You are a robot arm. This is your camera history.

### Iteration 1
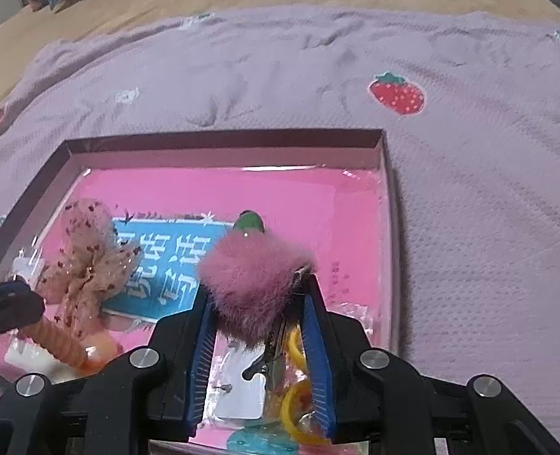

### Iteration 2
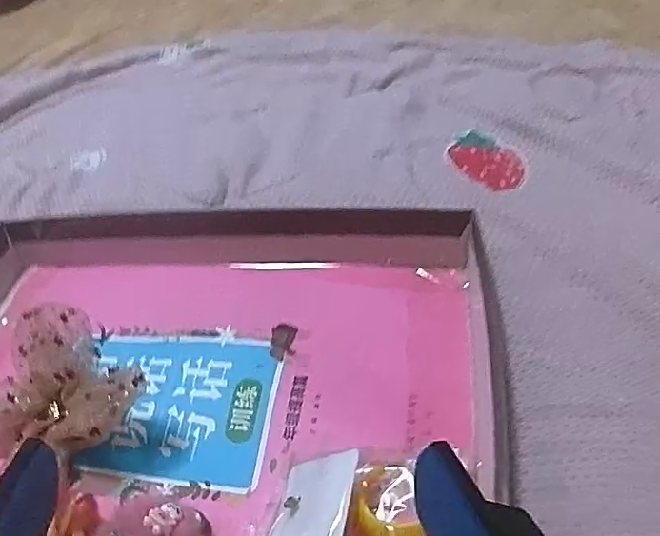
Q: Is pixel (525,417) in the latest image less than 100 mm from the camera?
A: No
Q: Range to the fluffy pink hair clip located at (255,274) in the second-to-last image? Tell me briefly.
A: Depth: 109 mm.
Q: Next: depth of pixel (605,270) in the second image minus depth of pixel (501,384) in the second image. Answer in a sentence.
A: It's 74 mm deeper.
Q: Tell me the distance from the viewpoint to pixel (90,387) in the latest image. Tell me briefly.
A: Depth: 243 mm.
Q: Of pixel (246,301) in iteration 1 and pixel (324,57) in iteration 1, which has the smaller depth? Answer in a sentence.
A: Pixel (246,301) in iteration 1 is in front.
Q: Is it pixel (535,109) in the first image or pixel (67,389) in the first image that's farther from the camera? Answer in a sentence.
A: Pixel (535,109) in the first image is more distant.
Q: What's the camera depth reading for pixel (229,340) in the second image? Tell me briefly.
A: Close to 299 mm.
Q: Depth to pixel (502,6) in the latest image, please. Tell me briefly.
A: Close to 681 mm.
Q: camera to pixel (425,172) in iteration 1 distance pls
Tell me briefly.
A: Close to 276 mm.
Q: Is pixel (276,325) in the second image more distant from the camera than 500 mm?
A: No
